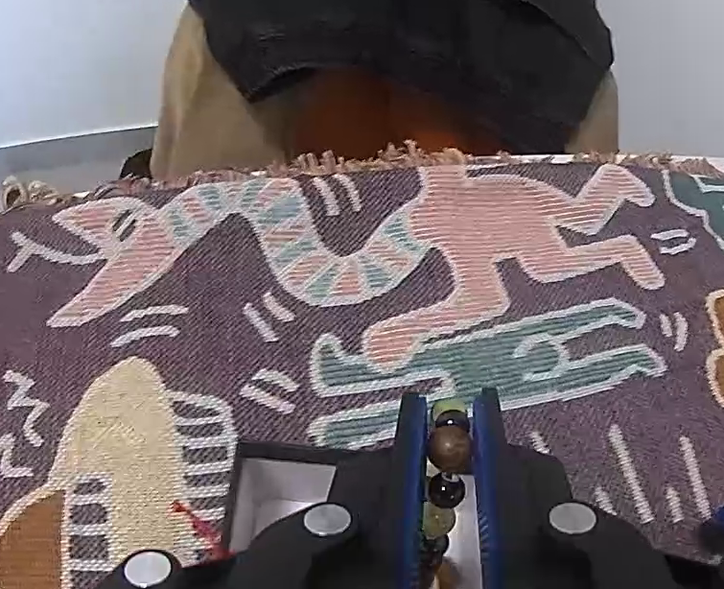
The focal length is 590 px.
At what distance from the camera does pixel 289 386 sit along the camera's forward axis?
0.325 meters

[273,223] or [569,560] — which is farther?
[273,223]

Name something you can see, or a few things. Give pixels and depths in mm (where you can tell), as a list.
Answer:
- beaded bracelet (447,465)
- open black box (257,465): 241 mm
- patterned blanket (278,325): 354 mm

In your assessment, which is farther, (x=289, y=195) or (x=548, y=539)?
(x=289, y=195)

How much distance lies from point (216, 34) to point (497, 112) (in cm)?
30.0

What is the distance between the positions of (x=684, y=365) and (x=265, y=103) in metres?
0.422

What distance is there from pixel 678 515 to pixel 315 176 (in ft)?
1.065

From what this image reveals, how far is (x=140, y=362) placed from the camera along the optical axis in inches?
12.92

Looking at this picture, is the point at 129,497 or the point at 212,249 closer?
the point at 129,497

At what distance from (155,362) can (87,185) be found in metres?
1.437

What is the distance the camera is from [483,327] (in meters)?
0.360

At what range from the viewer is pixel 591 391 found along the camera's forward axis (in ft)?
1.082

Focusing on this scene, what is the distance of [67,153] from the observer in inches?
63.31

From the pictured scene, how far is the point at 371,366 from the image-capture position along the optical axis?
337 mm

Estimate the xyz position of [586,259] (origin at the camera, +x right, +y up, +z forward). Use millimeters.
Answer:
(163, 25, 409)

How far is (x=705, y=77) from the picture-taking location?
106.6cm

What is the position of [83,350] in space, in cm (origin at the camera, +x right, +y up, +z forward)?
(-17.0, -3.6, 33.0)

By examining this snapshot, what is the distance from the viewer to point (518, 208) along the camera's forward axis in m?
0.435
